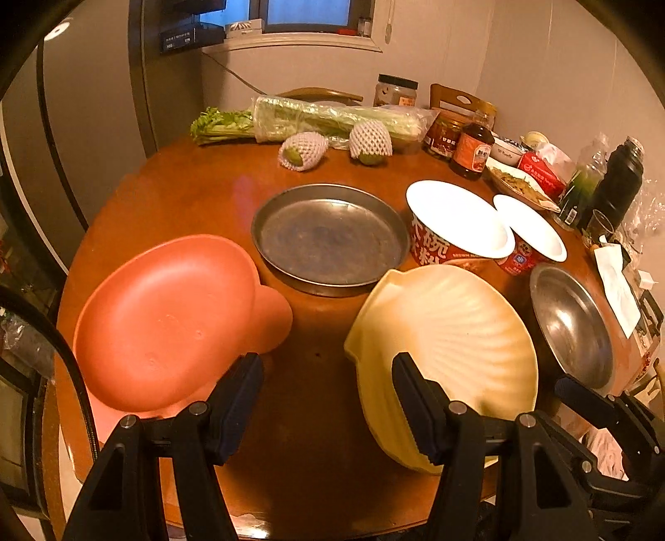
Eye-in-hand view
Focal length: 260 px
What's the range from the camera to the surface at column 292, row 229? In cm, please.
The depth is 23.4 centimeters.

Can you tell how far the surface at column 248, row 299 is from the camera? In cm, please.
16.0 centimeters.

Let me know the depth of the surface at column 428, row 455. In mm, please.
I'd estimate 66 millimeters.

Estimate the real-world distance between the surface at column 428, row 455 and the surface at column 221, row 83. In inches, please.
About 59.5 inches, straight-line.

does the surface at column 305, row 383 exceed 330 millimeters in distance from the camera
no

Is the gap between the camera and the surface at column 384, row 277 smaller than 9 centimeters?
no

